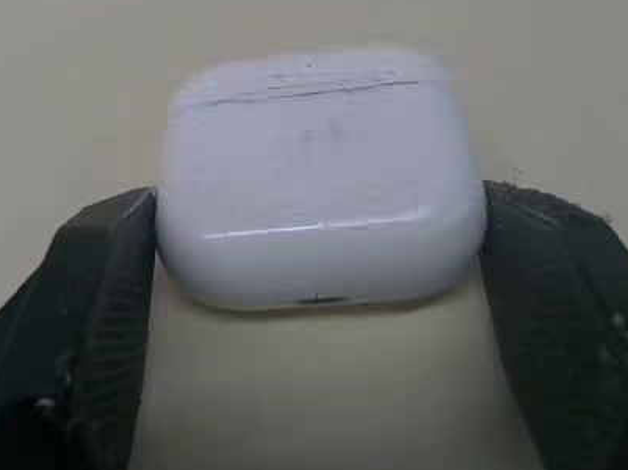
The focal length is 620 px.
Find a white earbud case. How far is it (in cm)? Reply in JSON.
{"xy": [315, 179], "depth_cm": 9.0}
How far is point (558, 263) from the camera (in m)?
0.071
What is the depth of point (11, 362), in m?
0.063
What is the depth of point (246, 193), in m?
0.090
